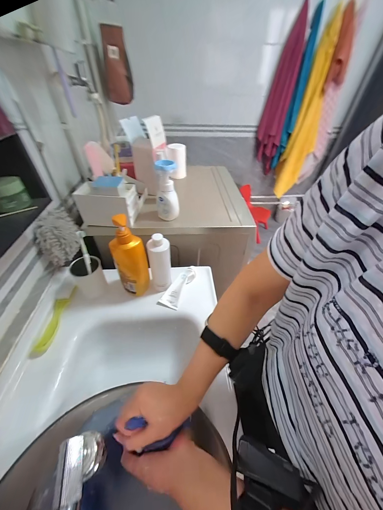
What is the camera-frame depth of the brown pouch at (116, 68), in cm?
82.4
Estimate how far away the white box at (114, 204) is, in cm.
63.6
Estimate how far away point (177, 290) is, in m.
0.60
